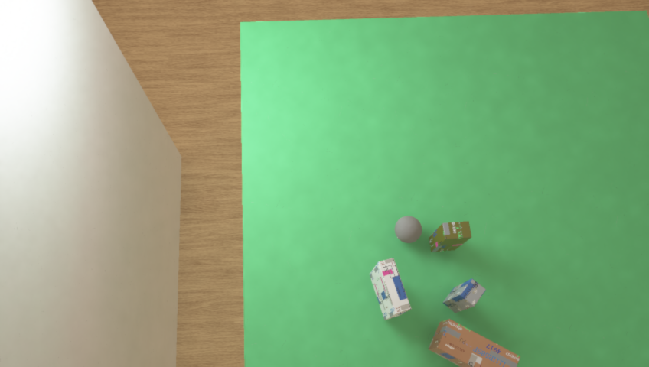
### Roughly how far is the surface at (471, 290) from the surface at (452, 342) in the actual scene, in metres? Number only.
0.080

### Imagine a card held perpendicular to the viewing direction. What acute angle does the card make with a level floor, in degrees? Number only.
19

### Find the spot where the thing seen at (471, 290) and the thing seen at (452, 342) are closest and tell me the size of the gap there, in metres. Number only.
0.023

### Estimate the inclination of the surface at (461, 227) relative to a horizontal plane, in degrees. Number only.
0

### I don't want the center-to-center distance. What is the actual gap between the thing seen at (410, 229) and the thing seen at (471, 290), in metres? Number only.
0.092

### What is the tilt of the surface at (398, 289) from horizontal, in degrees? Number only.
0

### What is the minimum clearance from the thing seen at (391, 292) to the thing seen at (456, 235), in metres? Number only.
0.083

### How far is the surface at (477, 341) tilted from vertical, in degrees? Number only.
90

